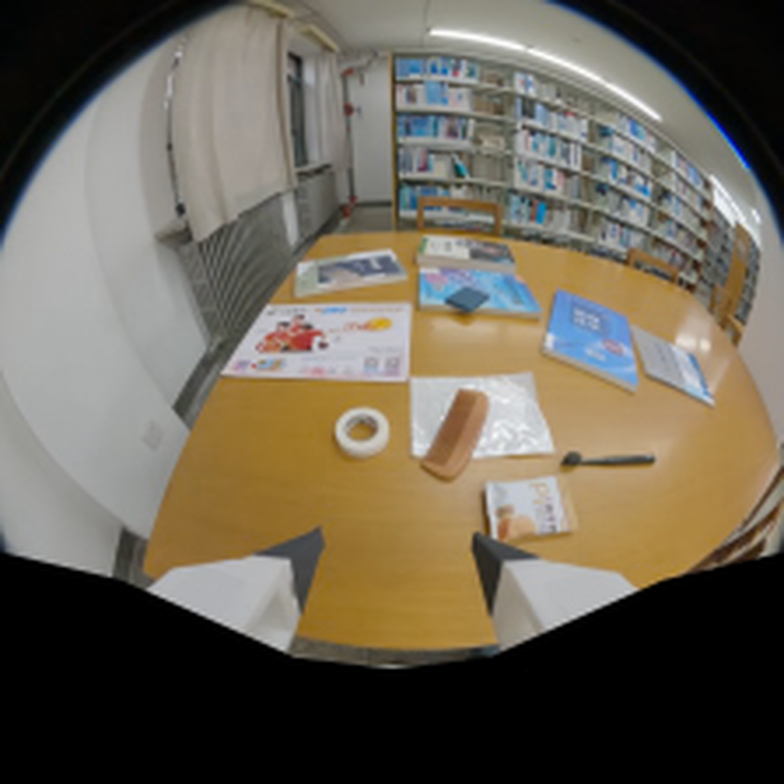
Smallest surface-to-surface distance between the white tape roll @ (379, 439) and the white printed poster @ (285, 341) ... 77 millimetres
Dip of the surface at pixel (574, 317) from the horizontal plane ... 2 degrees
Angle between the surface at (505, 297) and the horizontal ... 2 degrees
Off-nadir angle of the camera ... 44 degrees
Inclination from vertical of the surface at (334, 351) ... 89 degrees
